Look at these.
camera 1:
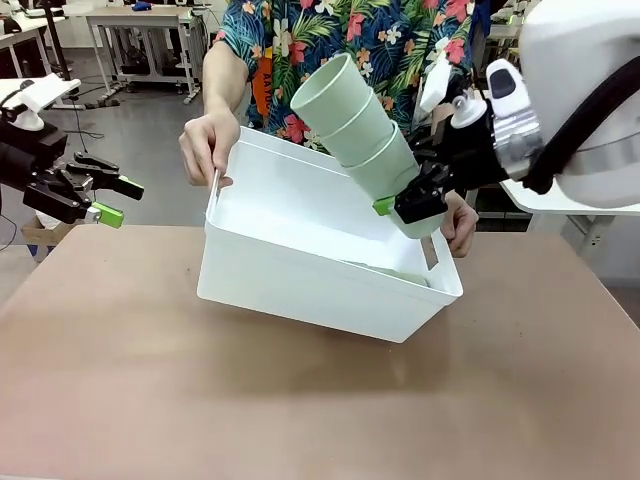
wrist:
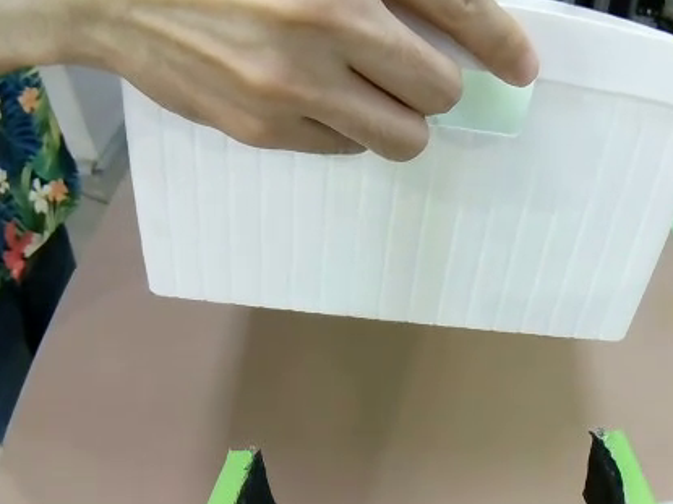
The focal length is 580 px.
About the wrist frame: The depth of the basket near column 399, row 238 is 26.5 cm.
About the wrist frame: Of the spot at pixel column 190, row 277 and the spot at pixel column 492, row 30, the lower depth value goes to the spot at pixel column 492, row 30.
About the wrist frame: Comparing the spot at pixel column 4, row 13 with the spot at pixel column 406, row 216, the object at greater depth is the spot at pixel column 406, row 216.
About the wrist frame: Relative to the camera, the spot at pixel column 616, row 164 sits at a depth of 23.9 cm.
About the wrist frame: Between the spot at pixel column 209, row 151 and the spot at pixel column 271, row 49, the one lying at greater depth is the spot at pixel column 209, row 151.
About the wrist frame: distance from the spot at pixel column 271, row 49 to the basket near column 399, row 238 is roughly 13.6 cm
